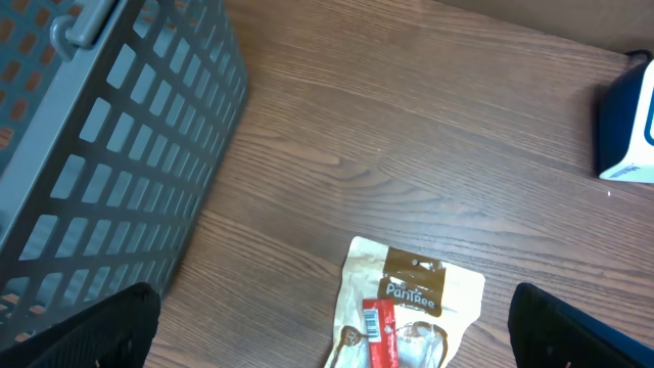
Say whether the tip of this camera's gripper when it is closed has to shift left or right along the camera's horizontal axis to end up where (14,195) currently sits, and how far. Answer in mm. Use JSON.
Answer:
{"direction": "left", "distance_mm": 139}

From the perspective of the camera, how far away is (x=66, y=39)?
6.02 inches

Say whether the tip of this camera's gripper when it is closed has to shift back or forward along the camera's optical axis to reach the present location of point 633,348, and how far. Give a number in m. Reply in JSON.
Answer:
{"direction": "back", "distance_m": 0.036}

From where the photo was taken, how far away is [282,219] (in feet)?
1.35

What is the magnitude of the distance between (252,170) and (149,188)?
16.0 cm

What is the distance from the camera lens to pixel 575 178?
393mm

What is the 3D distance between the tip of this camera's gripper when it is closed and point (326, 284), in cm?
30.8

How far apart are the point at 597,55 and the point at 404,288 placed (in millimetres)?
386

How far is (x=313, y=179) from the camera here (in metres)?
0.42

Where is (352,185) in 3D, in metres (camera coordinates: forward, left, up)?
(0.411, -0.029, -0.001)

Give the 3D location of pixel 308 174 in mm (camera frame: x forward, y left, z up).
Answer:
(418, 26, 13)

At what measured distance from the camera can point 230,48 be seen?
335 millimetres

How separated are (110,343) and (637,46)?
575 millimetres

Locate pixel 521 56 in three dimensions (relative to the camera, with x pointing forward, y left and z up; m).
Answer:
(0.426, -0.250, 0.166)

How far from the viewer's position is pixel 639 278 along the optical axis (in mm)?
368

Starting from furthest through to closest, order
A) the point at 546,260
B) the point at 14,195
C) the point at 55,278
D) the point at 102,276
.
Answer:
the point at 546,260, the point at 102,276, the point at 55,278, the point at 14,195

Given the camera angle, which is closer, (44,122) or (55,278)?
(44,122)

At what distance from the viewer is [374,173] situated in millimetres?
412

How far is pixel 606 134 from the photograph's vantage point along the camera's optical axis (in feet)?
1.24

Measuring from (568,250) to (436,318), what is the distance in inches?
6.95

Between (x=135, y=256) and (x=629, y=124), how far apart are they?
19.61 inches

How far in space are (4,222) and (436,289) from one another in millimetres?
359

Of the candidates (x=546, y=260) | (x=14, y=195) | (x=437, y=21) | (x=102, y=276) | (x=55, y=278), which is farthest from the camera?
(x=437, y=21)

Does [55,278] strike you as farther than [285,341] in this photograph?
No

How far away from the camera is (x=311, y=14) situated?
1.511 ft

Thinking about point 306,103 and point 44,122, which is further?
point 306,103

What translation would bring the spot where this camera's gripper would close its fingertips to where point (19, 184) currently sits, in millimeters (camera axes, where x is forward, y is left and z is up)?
(52, 137, 34)
